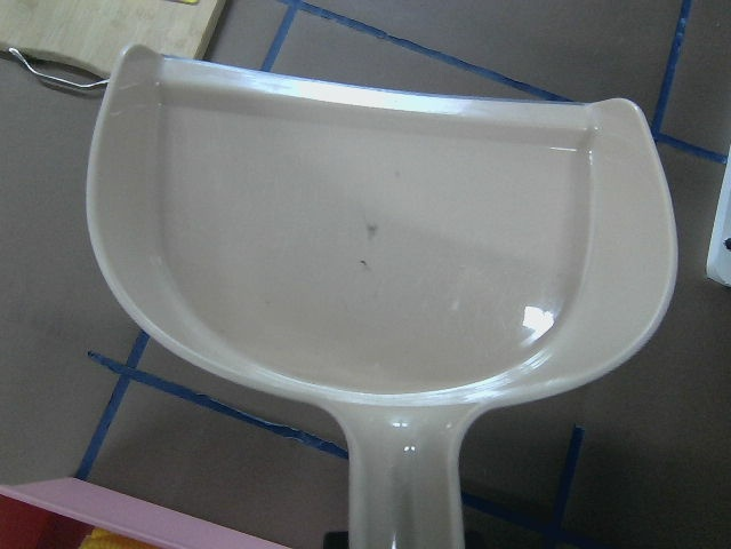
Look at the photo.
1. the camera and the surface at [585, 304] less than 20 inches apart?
yes
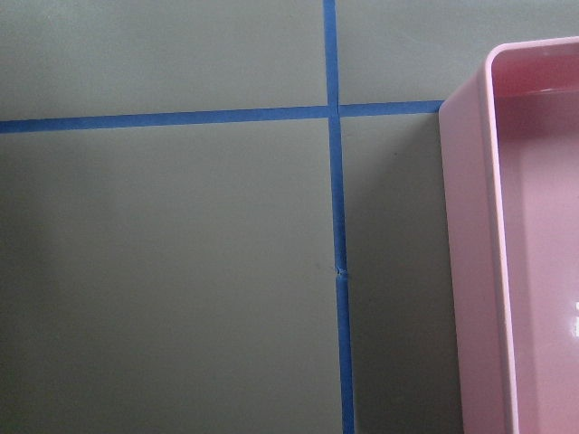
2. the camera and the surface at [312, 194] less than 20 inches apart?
yes
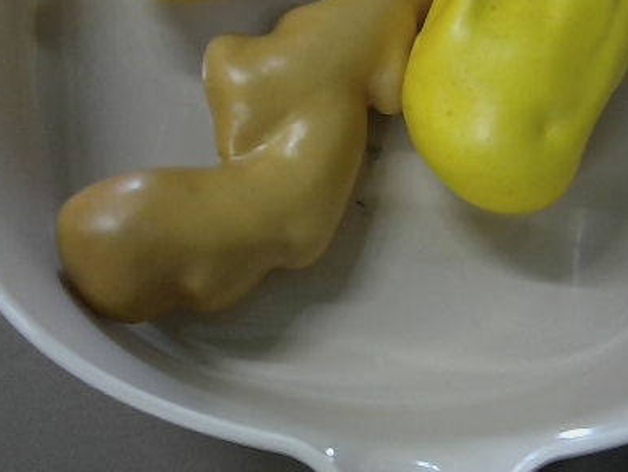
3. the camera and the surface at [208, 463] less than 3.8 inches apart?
no
